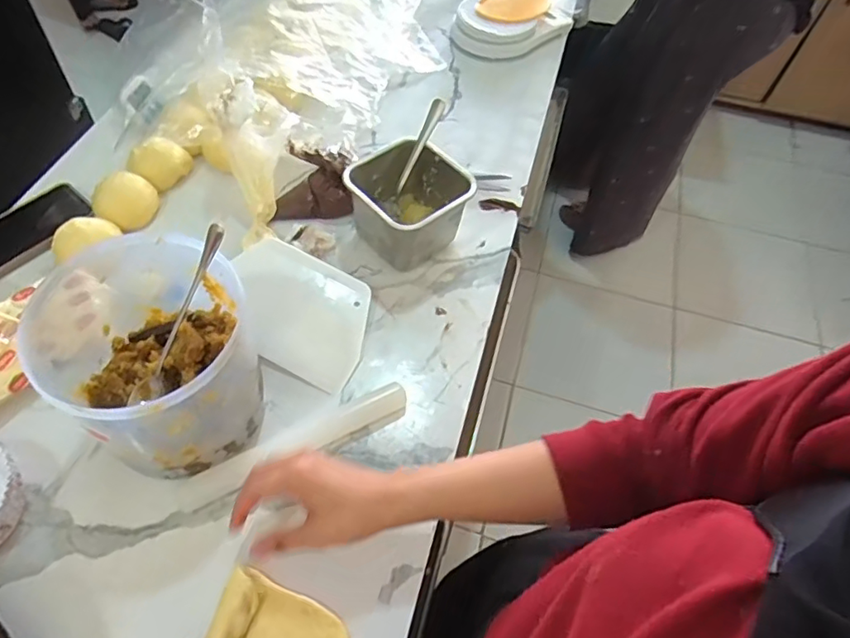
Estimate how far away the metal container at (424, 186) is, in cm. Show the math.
Edge pixels: (359, 236), (467, 171)
True size ~ 14.5 cm
Size in pixels = sqrt((467 - 359)**2 + (236 - 171)**2) = 126 px
Focal length ~ 560 px
Distance from the camera = focal length * true size / size in pixels = 560 * 14.5 / 126 = 64.4 cm
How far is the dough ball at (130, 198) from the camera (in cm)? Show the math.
Edge pixels: (97, 184), (155, 216)
True size ~ 7.9 cm
Size in pixels = sqrt((155 - 97)**2 + (216 - 184)**2) = 66 px
Distance from the camera = focal length * true size / size in pixels = 560 * 7.9 / 66 = 67.0 cm
